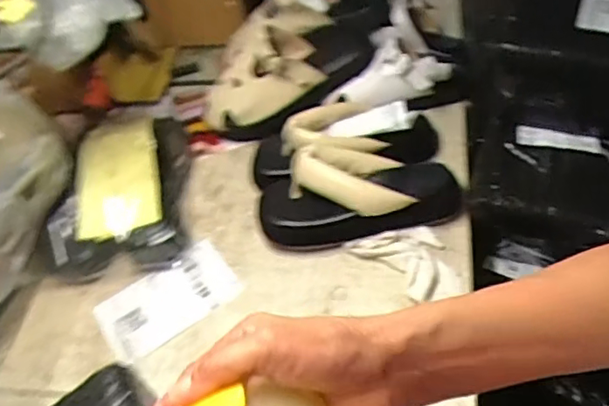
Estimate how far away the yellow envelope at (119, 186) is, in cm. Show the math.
Edges: (119, 122), (119, 237)
Physical span: about 14.8 cm
Span in the image = 237 - 122 = 115 px
Focal length: about 570 px
Depth = focal length * physical span / span in the image = 570 * 14.8 / 115 = 73.4 cm
